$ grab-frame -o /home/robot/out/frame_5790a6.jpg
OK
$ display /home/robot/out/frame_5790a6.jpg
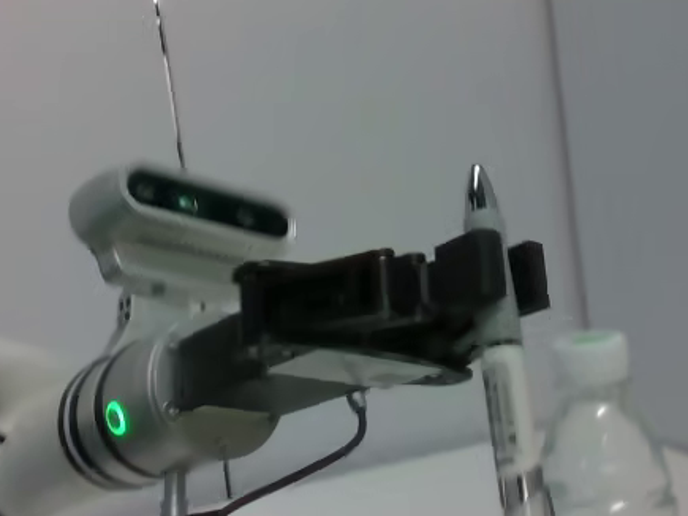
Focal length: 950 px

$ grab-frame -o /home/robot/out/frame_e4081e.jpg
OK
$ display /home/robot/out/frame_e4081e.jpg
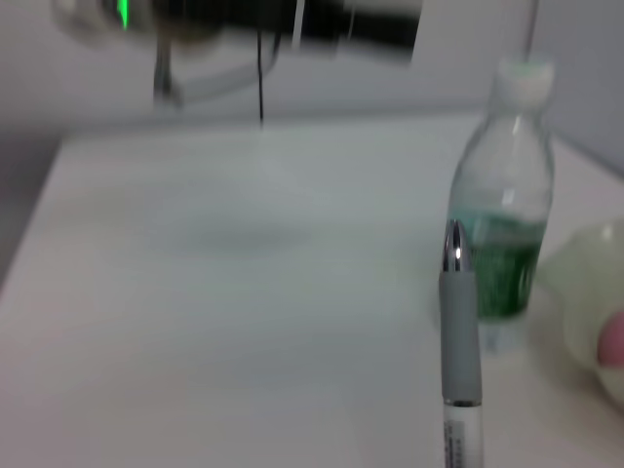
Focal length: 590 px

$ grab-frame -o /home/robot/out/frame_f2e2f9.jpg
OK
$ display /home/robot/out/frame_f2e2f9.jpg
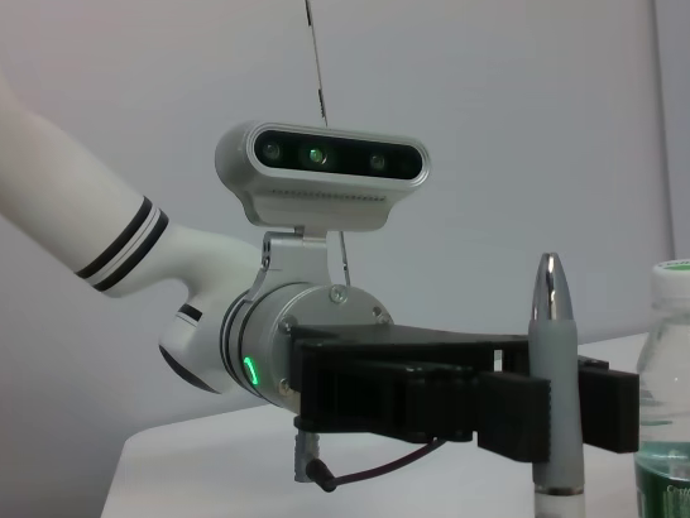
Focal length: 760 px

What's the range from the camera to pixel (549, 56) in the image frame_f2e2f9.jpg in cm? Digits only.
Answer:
78.5
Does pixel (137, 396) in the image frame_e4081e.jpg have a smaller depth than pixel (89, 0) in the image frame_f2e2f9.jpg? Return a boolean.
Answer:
True
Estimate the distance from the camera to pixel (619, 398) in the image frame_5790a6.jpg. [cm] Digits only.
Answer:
40.9
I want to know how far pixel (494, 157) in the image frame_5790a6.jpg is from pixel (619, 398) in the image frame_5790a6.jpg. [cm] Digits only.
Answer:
49.5
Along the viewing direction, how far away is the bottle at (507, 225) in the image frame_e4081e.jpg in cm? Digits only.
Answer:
35.0
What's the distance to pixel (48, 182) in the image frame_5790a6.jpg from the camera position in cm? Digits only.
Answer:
77.2
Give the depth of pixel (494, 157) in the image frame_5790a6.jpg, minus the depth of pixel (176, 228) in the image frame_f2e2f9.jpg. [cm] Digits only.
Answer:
41.4
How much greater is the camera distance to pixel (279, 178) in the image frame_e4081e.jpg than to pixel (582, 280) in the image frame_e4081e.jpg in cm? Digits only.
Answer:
20.9
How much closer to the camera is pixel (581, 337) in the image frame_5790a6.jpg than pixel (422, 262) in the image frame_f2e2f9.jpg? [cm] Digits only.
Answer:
39.1
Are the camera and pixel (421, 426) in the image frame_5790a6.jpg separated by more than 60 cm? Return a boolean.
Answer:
True
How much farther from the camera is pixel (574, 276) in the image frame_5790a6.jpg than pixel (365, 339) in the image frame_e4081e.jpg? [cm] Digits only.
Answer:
50.4
